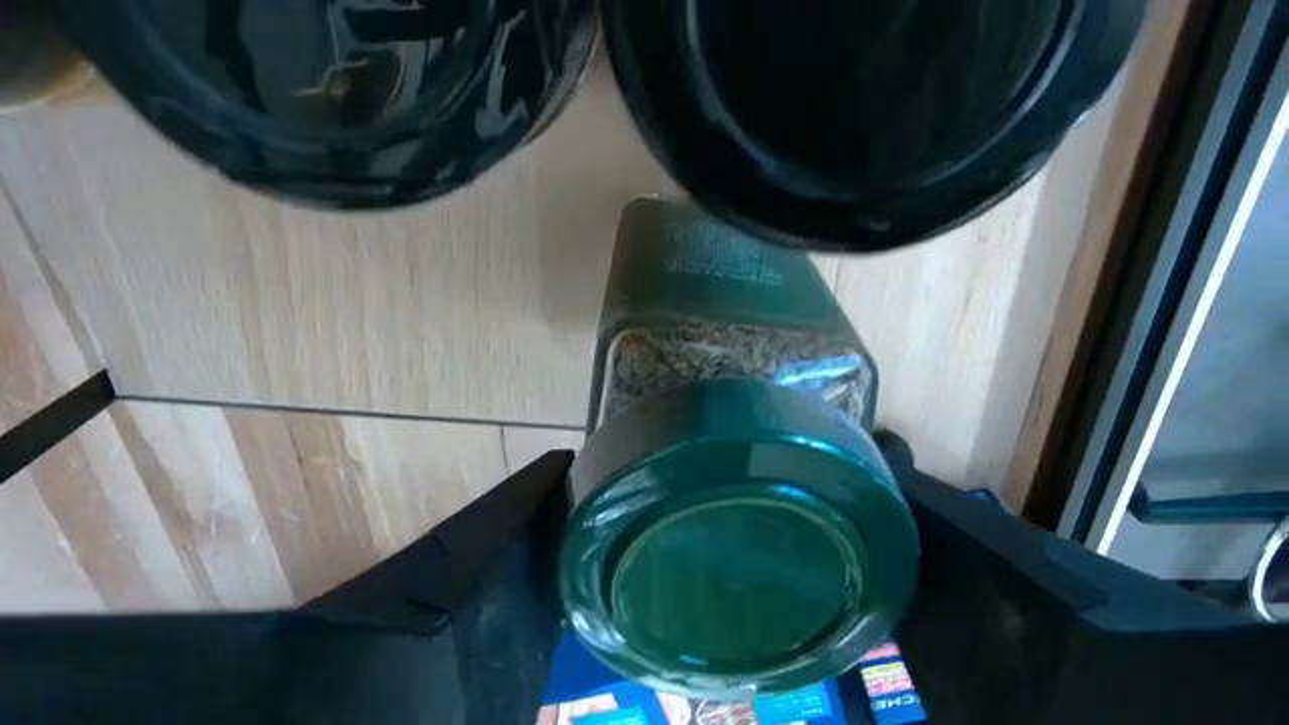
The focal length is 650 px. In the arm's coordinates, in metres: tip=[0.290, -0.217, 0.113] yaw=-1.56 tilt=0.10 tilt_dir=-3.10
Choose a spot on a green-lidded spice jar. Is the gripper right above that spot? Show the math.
Green-lidded spice jar: at (740, 552)
Where the gripper would land: (720, 477)
Error right in the image: about -0.002 m
Error up in the image: about 0.013 m (measured parallel to the ground, though from here the point appears below the landing spot)
Image right, in the arm's axes = (cos(yaw), sin(yaw)) = (cos(-1.56), sin(-1.56)) = (0.011, -1.000)
Image up, in the arm's axes = (-sin(yaw), cos(yaw)) = (1.000, 0.011)
Move = error right * image right + error up * image up = -0.002 * (0.011, -1.000) + 0.013 * (1.000, 0.011) = (0.013, 0.002) m
New position = tip + move = (0.290, -0.217) + (0.013, 0.002) = (0.303, -0.215) m
Distance to move = sqrt(0.013^2 + 0.002^2) = 0.013 m
Lined up (within 0.02 m)? 0.013 < 0.02, so yes
